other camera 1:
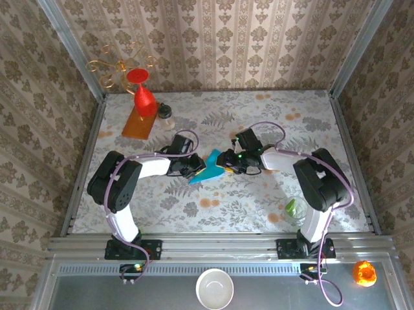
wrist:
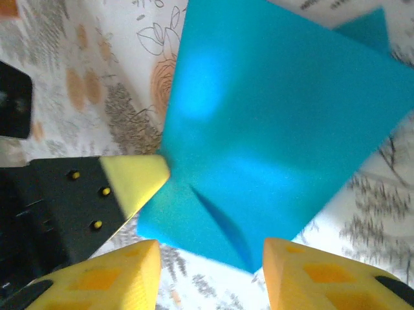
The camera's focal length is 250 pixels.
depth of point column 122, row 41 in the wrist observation 16.6 centimeters.
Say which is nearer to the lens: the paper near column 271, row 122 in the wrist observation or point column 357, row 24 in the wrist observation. Point column 357, row 24 in the wrist observation.
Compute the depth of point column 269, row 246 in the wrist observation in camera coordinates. 8.4 centimeters.
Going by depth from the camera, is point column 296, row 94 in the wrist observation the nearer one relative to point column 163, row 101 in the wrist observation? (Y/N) Y.
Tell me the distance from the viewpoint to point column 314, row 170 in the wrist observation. 9.7 centimeters.
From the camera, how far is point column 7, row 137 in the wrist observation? 15.0 centimeters.
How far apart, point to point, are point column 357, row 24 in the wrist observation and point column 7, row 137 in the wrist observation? 18.5 centimeters.
